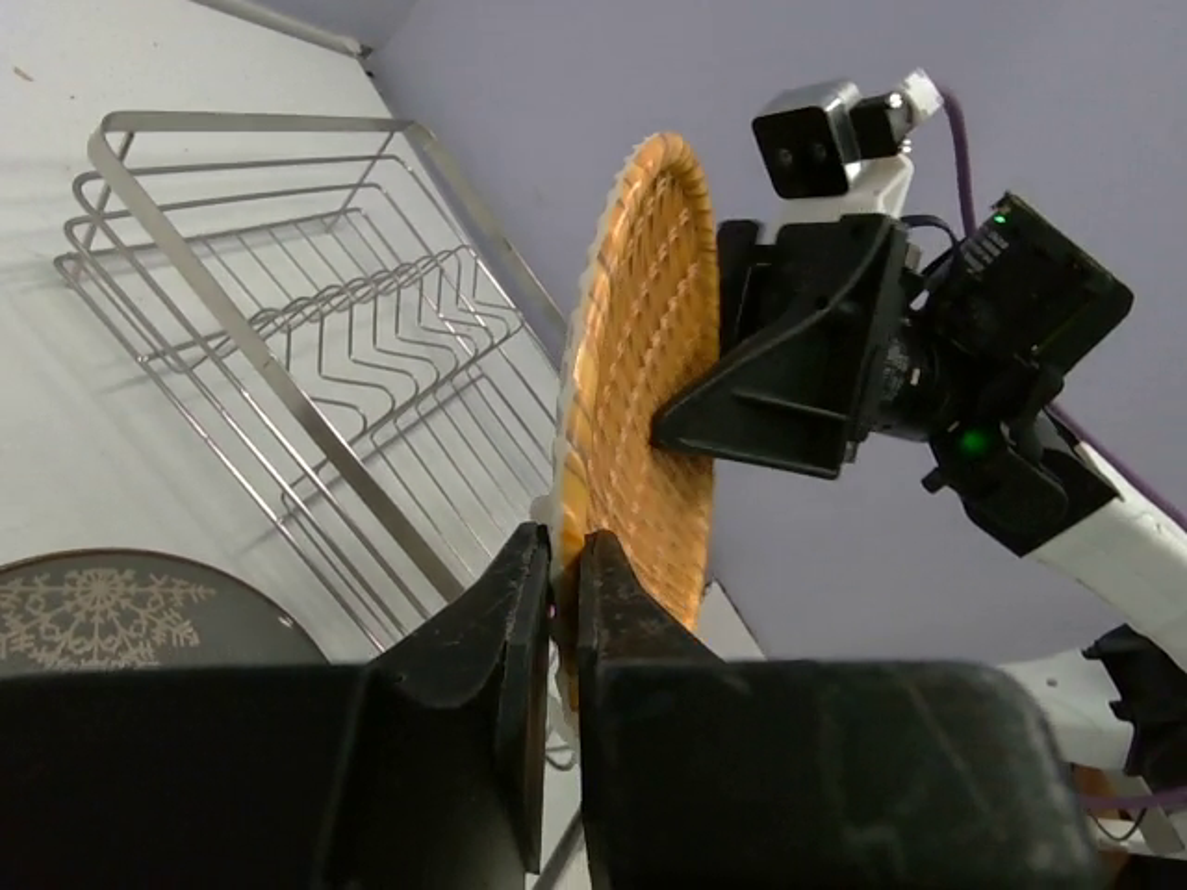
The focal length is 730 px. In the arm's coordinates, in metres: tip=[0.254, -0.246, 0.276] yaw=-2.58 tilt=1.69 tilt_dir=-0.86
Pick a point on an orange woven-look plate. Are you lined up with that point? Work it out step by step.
Orange woven-look plate: pixel (640, 418)
Going straight down, the gripper lands at: (29, 865)
Offset right in the image ≈ 0.039 m
Offset up in the image ≈ 0.084 m
Image right, in the arm's axes = (cos(yaw), sin(yaw)) = (cos(-2.58), sin(-2.58)) = (-0.846, -0.533)
Image up, in the arm's axes = (-sin(yaw), cos(yaw)) = (0.533, -0.846)
Move = offset right · image right + offset up · image up = 0.039 · (-0.846, -0.533) + 0.084 · (0.533, -0.846) = (0.012, -0.092) m
Target = tip + move = (0.254, -0.246) + (0.012, -0.092) = (0.266, -0.338) m
Distance to move = √(0.012² + (-0.092)²) = 0.093 m
Lined up (within 0.02 m)? 0.093 ≥ 0.02, so no
